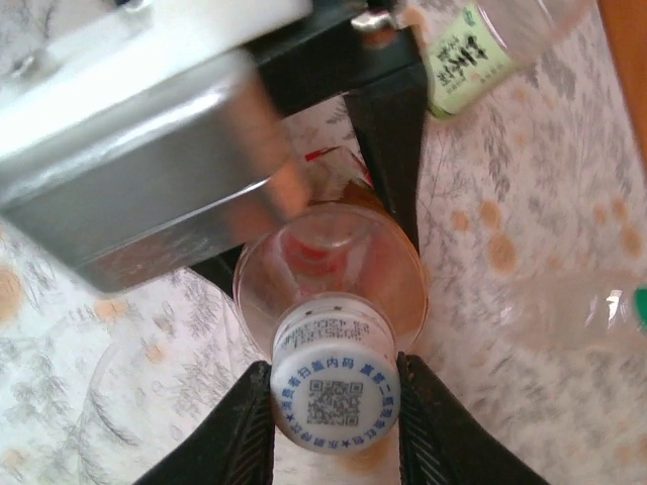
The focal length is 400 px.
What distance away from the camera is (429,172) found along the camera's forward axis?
0.370 meters

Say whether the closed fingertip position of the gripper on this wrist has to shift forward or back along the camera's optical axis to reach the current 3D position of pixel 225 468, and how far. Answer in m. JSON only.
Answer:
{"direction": "back", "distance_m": 0.038}

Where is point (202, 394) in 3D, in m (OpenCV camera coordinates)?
(-0.082, 0.099, 0.261)

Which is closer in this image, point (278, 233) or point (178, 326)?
point (278, 233)

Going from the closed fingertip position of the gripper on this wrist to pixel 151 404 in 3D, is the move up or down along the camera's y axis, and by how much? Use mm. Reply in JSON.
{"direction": "down", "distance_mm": 69}

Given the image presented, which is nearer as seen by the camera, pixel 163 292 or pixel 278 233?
pixel 278 233

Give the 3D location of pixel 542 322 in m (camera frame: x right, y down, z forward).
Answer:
(0.213, 0.075, 0.383)

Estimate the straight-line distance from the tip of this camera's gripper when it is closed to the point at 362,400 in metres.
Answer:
0.027

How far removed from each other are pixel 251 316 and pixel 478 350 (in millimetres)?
285

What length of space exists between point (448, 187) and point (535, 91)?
0.192 meters

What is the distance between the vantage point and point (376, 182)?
12.9cm

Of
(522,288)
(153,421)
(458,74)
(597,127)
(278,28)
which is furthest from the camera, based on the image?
(597,127)

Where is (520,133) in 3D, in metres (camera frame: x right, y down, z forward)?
(0.213, -0.123, 0.428)

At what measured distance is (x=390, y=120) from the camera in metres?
0.111

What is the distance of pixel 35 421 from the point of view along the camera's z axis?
0.226 meters

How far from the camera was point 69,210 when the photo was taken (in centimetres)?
5.2

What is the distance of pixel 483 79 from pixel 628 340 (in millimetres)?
212

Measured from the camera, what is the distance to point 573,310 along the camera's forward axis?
0.962 feet

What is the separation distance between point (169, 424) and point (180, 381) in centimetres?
2.7

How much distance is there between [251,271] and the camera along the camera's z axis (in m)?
0.120

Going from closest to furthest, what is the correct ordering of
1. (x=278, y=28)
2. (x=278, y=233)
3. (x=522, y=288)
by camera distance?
(x=278, y=28) < (x=278, y=233) < (x=522, y=288)

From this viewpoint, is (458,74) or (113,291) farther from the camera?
(458,74)

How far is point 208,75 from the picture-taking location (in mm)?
49

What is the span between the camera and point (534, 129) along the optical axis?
0.438 metres

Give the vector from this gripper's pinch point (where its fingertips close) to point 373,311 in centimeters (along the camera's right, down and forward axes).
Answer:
(1.0, -1.6, 0.1)

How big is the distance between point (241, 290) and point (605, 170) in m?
0.514

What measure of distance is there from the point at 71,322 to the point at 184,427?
0.320ft
